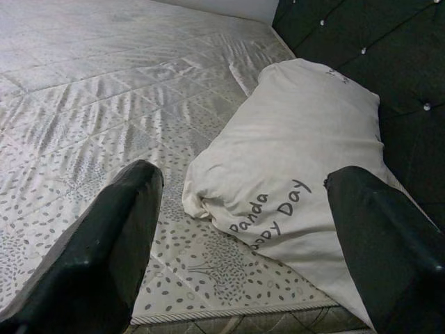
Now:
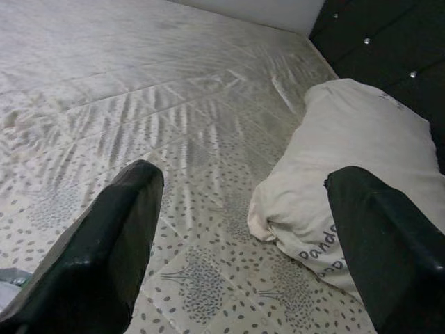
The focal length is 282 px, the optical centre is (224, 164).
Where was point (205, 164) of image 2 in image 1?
[144, 148]
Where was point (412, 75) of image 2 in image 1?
[363, 52]
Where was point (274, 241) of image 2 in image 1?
[210, 218]
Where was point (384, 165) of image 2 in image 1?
[316, 134]
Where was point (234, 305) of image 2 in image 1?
[159, 282]
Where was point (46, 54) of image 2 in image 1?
out of view
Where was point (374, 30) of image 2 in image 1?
[326, 11]
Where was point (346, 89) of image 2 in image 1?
[293, 67]
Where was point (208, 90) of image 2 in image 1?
[157, 78]
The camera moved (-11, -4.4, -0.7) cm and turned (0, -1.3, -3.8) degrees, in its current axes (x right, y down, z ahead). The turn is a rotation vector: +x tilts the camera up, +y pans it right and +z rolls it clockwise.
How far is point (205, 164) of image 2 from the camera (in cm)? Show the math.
In image 1: (144, 148)
Lens distortion: small
Corrected for the turn = (144, 148) rotated by (0, 1.3, 3.8) degrees = (152, 143)
Disparity in x = 152 - 205 = -53 px
Pixels from centre = 152 - 224 = -72 px
Depth = (focal length * move right - pixels from centre * move ahead) / disparity = (282 * (-11) - (-72) * (-0.7)) / (-53) = (-3102 - 50.4) / (-53) = -3152.4 / (-53) = 59.5 cm
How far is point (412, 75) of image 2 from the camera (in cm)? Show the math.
In image 1: (363, 52)
Lens distortion: small
Corrected for the turn = (363, 52) rotated by (0, 1.3, 3.8) degrees = (378, 60)
Disparity in x = 378 - 412 = -34 px
Pixels from centre = 378 - 224 = 154 px
Depth = (focal length * move right - pixels from centre * move ahead) / disparity = (282 * (-11) - 154 * (-0.7)) / (-34) = (-3102 - (-107.8)) / (-34) = -2994.2 / (-34) = 88.1 cm
